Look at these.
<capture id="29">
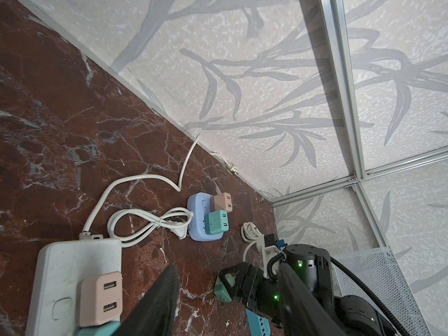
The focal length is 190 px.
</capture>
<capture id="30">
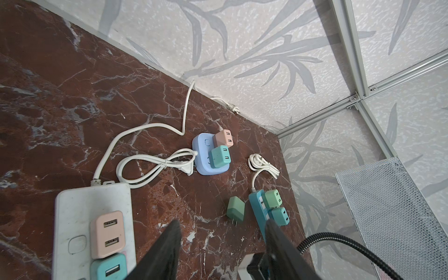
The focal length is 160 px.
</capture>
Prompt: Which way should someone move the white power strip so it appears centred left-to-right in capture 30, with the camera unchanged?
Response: right

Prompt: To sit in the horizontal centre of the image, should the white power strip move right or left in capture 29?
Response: right

